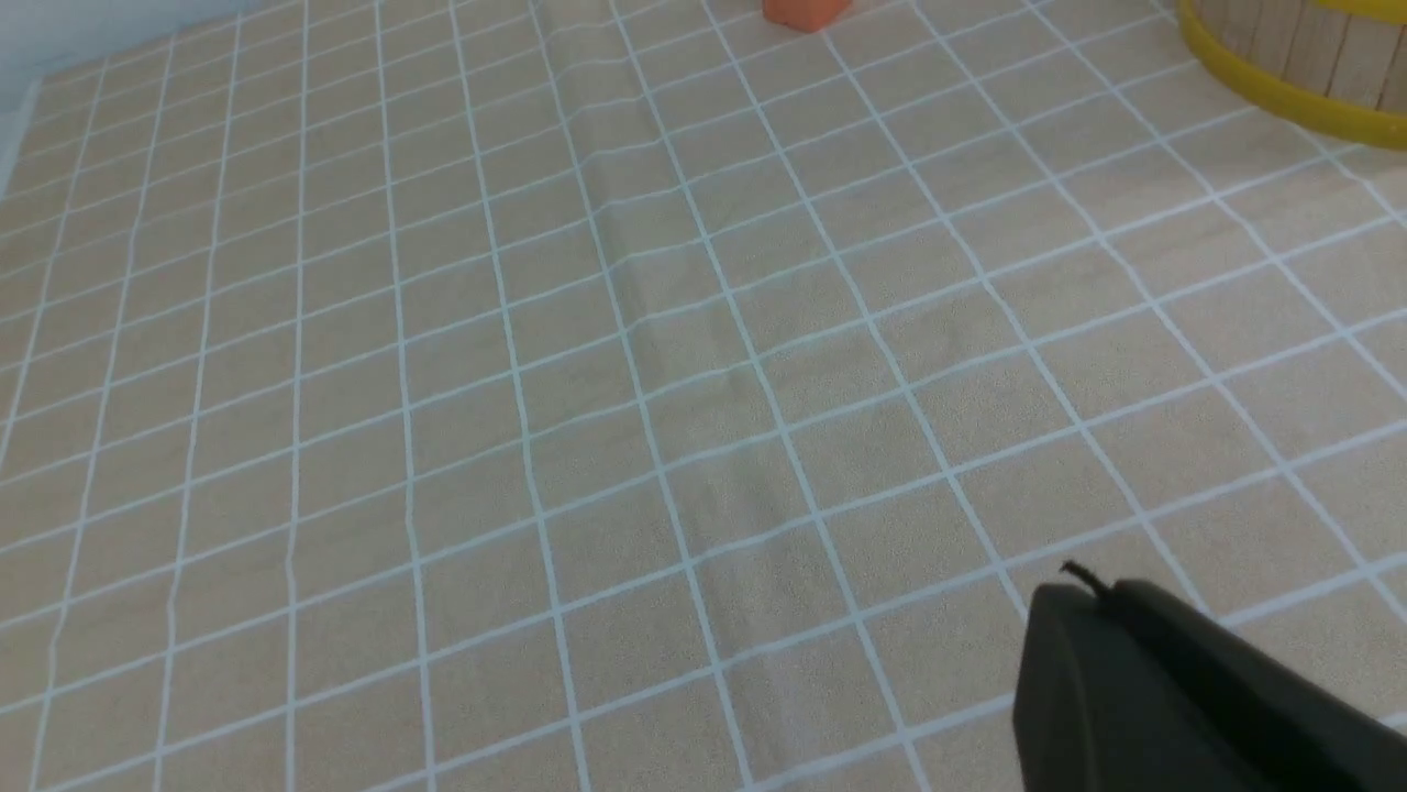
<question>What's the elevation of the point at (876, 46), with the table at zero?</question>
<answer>It's 0 cm up.</answer>
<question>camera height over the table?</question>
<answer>The camera is at 29 cm.</answer>
